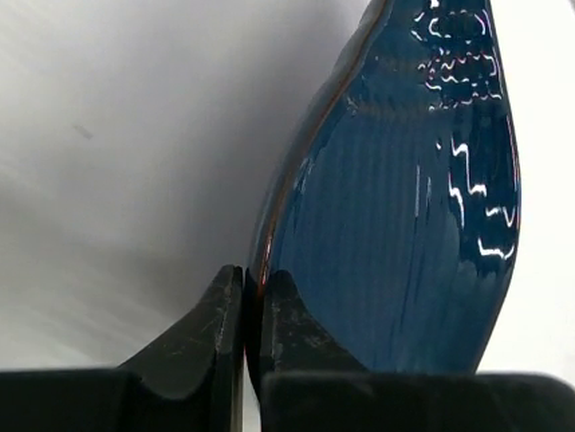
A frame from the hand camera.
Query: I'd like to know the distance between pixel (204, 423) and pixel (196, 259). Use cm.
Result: 12.6 cm.
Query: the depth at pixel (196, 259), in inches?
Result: 7.6 in.
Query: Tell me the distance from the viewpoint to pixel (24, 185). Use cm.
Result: 15.6 cm.
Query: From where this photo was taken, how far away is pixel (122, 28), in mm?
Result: 168 mm.
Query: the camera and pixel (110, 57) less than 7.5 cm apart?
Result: No.
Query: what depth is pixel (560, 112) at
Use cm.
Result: 34.4 cm.
